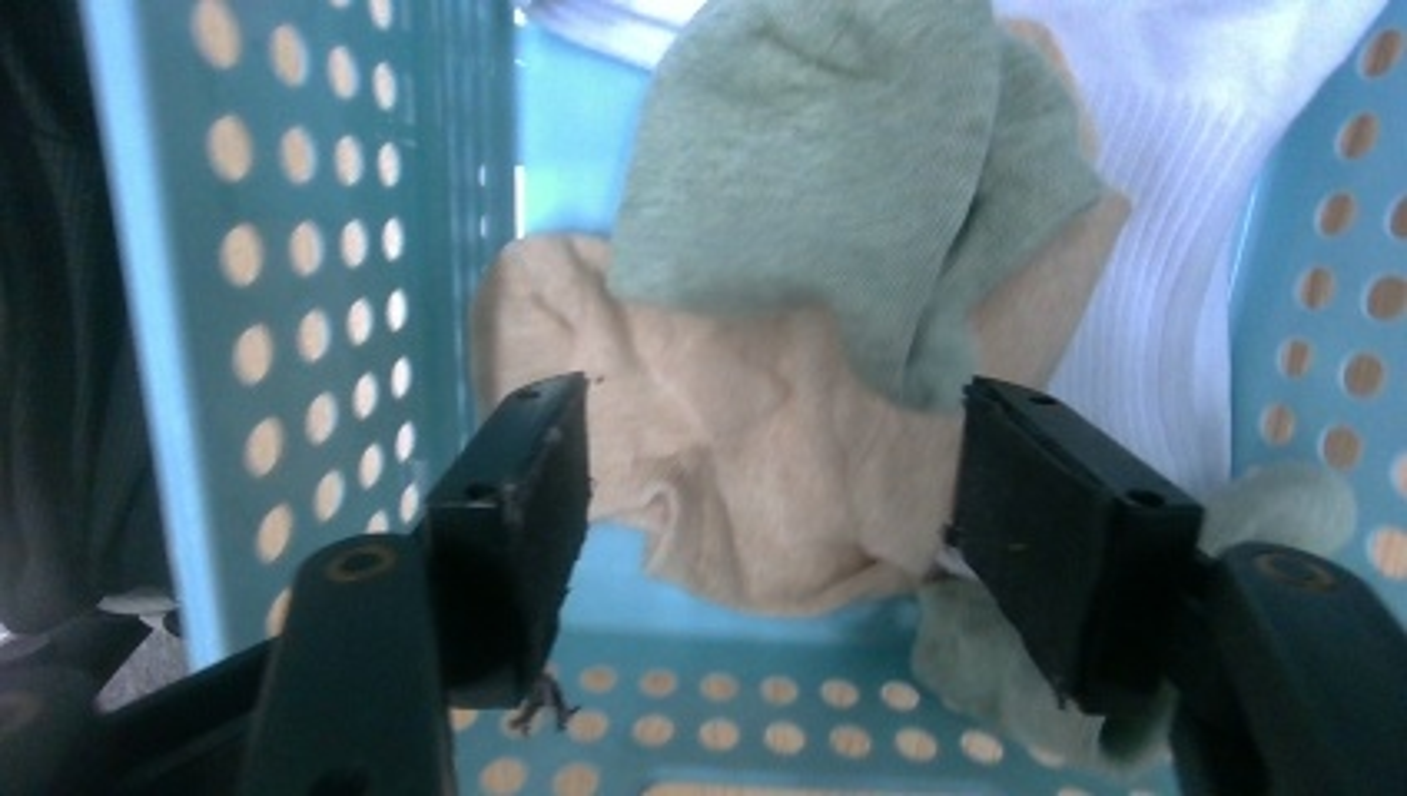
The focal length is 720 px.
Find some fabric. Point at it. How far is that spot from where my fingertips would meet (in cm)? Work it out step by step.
Where the fingertips would meet: at (759, 439), depth ≈ 11.2 cm
Fabric: at (861, 124), depth ≈ 14.2 cm
Ahead = object depth - fingertip depth = 14.2 - 11.2 = 3.0 cm
Right of the fingertips ≈ 2.3 cm
Down from the fingertips ≈ -6.1 cm
Distance = √(ahead² + right² + down²) = √(3.0² + 2.3² + (-6.1)²) = 7.2 cm
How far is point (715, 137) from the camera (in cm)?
14.7
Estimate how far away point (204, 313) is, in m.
0.100
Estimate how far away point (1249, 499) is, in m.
0.122
